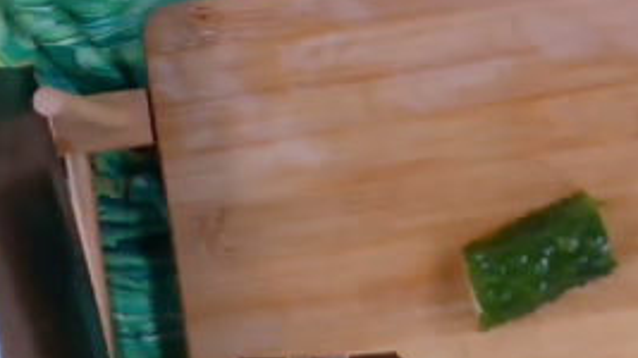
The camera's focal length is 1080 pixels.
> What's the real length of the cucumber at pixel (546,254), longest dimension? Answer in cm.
5.3
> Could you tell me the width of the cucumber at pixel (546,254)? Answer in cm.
3.1
